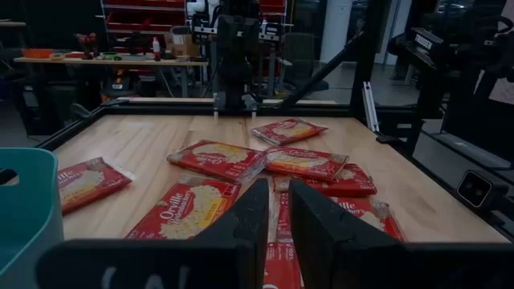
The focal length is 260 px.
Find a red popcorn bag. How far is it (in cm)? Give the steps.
Pixel: (234, 163)
Edge pixels: (179, 150), (261, 169)
Size in the image = √((261 − 179)² + (169 − 150)²) = 84 px
Real size ≈ 16.5 cm
Depth = focal length × real size ÷ size in the image = 260 × 16.5 ÷ 84 = 51.1 cm
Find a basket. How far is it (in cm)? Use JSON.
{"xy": [30, 217], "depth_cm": 28.5}
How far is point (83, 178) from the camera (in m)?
0.41
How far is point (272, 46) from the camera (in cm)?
55.8
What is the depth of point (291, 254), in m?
0.28
